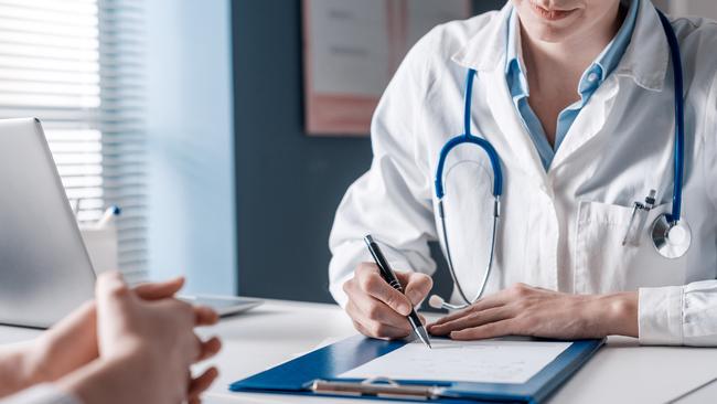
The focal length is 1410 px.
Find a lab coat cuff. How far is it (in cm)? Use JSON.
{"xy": [661, 316], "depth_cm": 142.0}
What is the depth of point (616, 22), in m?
1.70
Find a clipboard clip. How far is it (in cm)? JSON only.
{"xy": [377, 389], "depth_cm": 120.3}
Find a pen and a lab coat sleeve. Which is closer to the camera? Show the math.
Pen: pixel (396, 286), depth ≈ 144.4 cm
Lab coat sleeve: pixel (391, 183), depth ≈ 177.9 cm
Comparison: 144.4 < 177.9
Closer to the camera: pen
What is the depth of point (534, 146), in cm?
165.6
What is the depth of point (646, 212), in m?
1.59
